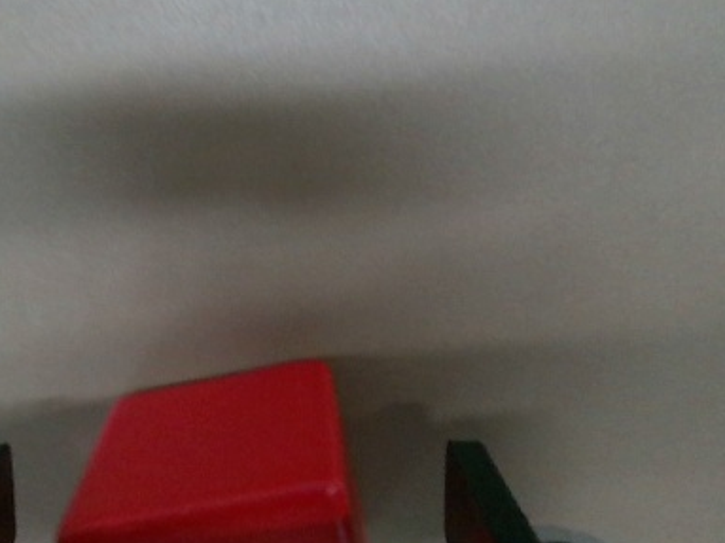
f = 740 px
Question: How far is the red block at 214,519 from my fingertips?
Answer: 4.7 centimetres

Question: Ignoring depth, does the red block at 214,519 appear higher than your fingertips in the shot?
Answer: no

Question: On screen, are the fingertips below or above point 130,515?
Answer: above

